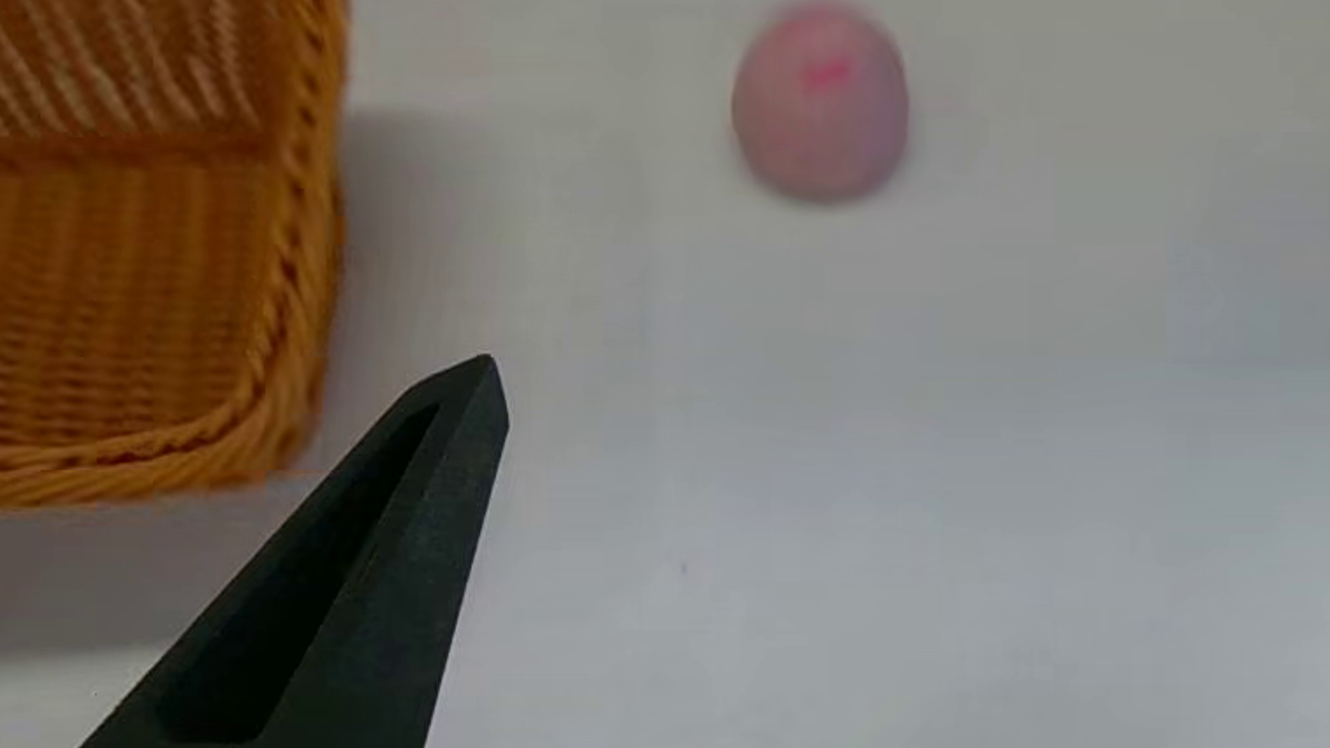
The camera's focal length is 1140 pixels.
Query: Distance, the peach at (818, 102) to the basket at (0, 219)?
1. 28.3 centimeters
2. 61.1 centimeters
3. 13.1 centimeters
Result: 1.
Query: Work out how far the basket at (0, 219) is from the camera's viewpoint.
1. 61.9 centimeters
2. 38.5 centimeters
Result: 2.
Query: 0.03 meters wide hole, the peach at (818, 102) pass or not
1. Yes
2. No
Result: 2.
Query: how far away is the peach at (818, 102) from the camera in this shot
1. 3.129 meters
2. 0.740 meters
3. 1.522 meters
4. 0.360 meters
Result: 4.
